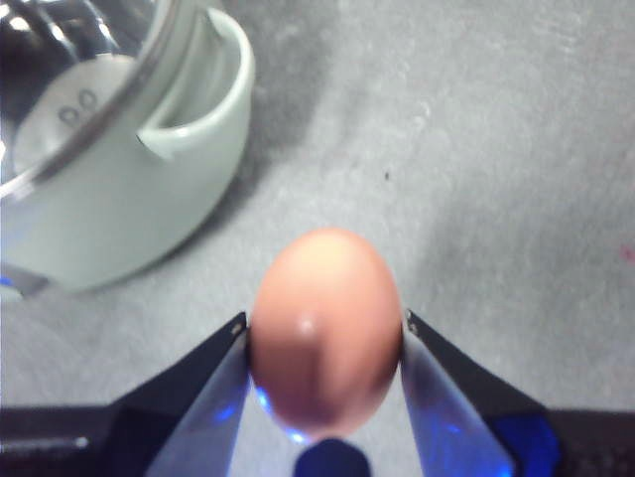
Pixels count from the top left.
Query: Reading the image from right to left, which do you come to first, the lid or the brown egg located at column 324, row 332?
Result: The brown egg.
Query: If you set aside whichever of the brown egg located at column 324, row 332 and the lid is farther from the camera, is the brown egg located at column 324, row 332 what remains?
Result: Yes.
Query: Going to the lid after the brown egg located at column 324, row 332, would the gripper head right or left?
Result: Left.
Query: If the rule is 'grab the lid unless it is farther from the camera than the brown egg located at column 324, row 332', should the lid be grabbed?
Result: No.
